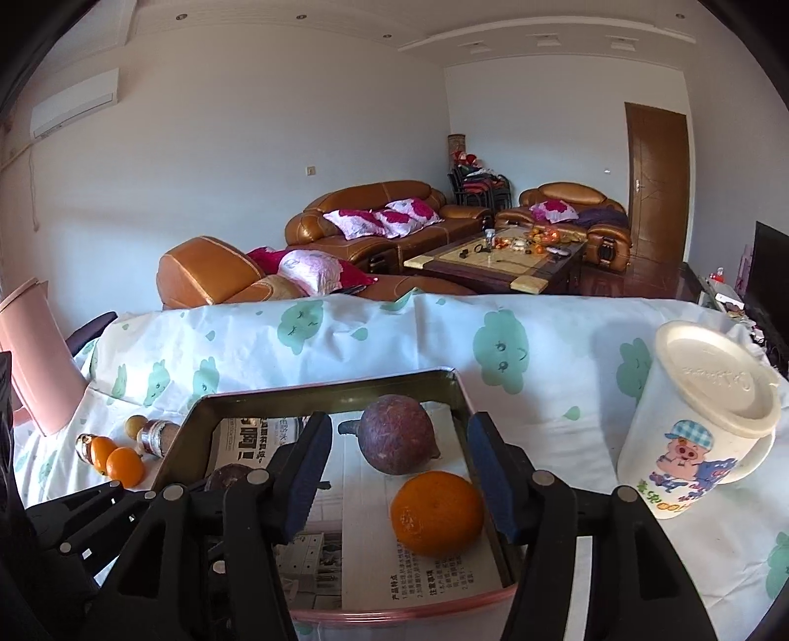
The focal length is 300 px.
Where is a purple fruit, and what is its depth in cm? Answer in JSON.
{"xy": [395, 435], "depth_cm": 16.2}
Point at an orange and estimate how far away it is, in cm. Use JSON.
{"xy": [437, 513], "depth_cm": 12.3}
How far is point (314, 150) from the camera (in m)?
2.398
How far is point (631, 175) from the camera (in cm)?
253.1
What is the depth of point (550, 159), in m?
3.103
